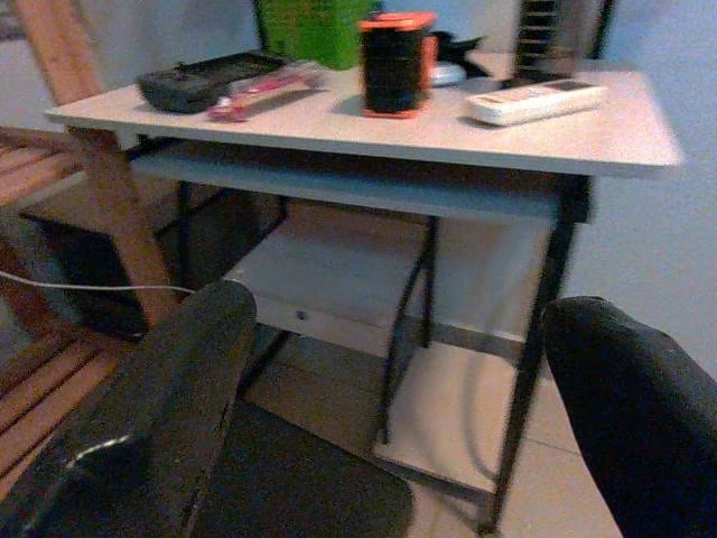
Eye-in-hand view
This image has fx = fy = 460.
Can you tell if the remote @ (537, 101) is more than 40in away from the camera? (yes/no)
No

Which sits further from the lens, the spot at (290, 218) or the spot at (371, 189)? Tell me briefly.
the spot at (290, 218)

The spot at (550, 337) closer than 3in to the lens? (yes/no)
No

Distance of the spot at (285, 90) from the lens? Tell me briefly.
It's roughly 22.8in from the lens.

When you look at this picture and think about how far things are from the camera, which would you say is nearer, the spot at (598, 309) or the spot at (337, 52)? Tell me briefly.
the spot at (598, 309)

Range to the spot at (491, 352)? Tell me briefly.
I'd say 41.3in.

